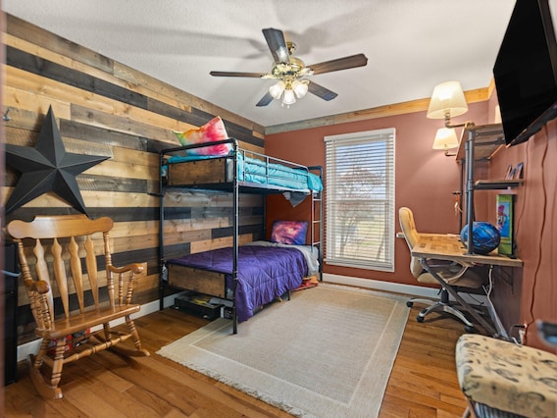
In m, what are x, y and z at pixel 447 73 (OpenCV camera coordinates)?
(1.68, -1.35, 2.56)

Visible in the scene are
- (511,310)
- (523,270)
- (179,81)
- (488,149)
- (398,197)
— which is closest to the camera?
(523,270)

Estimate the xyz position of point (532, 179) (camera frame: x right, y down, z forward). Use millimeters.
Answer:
(1489, -175, 1499)

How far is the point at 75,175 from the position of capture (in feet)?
7.02

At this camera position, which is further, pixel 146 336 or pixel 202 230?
pixel 202 230

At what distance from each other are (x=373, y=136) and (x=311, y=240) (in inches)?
67.2

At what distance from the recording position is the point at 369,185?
3575 millimetres

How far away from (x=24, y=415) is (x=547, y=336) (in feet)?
7.27

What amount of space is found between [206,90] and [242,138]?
1.01 meters

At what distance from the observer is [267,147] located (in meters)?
4.45

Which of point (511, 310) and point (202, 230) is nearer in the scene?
point (511, 310)

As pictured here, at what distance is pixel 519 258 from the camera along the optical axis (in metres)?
1.67

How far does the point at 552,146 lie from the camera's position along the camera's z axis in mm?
1258

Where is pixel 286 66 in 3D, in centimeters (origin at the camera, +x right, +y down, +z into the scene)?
(7, -110, 202)

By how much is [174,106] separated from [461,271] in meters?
3.32

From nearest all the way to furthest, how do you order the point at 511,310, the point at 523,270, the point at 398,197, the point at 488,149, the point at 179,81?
the point at 523,270 < the point at 511,310 < the point at 488,149 < the point at 179,81 < the point at 398,197

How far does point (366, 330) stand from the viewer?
231cm

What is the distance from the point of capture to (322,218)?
3931mm

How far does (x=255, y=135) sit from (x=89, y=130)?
2.40m

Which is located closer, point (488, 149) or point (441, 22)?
point (441, 22)

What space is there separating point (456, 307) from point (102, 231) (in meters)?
3.37

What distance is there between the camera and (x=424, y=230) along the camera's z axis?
3243 mm

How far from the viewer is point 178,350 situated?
6.57 ft
